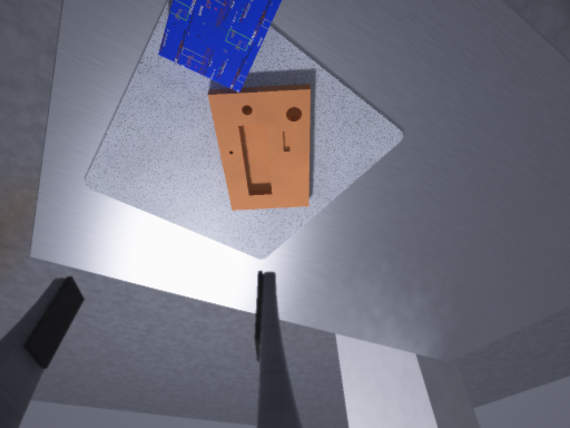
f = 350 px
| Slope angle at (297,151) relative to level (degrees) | 0 |
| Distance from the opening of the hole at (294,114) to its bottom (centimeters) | 1.2 |
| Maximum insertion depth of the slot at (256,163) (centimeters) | 1.1 |
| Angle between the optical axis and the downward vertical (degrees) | 46 |
